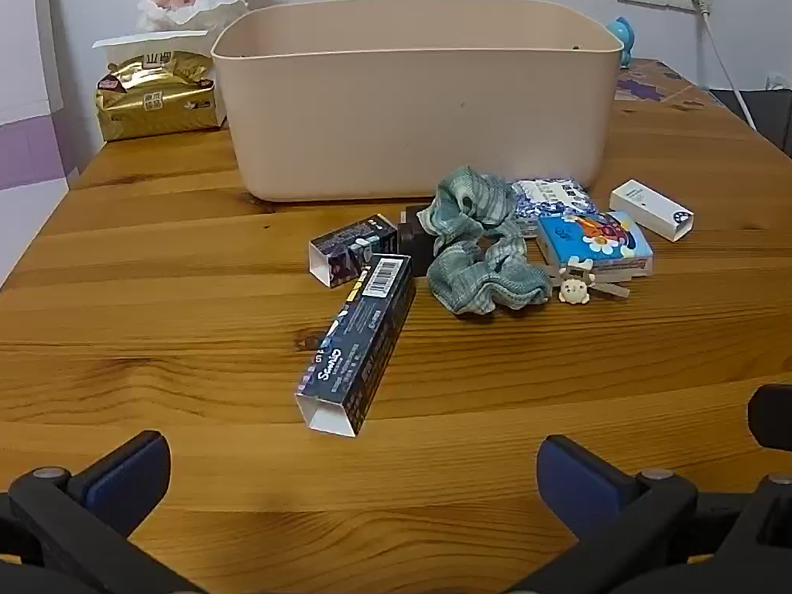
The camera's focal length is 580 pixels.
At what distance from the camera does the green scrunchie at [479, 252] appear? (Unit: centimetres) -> 32.2cm
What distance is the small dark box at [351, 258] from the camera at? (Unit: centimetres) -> 34.2cm
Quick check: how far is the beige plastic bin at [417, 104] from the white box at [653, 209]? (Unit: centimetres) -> 18.6cm
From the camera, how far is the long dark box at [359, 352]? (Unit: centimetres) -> 26.9cm
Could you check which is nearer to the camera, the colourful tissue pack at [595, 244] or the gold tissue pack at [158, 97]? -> the colourful tissue pack
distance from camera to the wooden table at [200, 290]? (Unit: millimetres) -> 356mm
